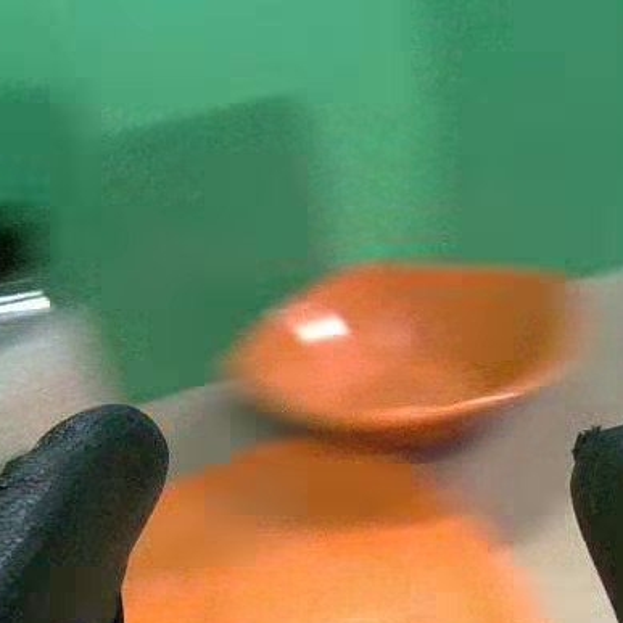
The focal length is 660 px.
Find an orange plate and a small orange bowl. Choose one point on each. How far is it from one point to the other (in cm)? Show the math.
Orange plate: pixel (401, 588), depth ≈ 29.3 cm
Small orange bowl: pixel (388, 354), depth ≈ 45.7 cm
Difference in the image plane ≈ 11.3 cm
Depth difference = 45.7 - 29.3 = 16.4 cm
Total distance = sqrt(difference in the image plane^2 + depth difference^2) = sqrt(11.3^2 + 16.4^2) = 19.9 cm
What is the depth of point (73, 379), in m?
0.387
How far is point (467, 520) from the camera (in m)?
0.306
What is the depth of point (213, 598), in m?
0.314
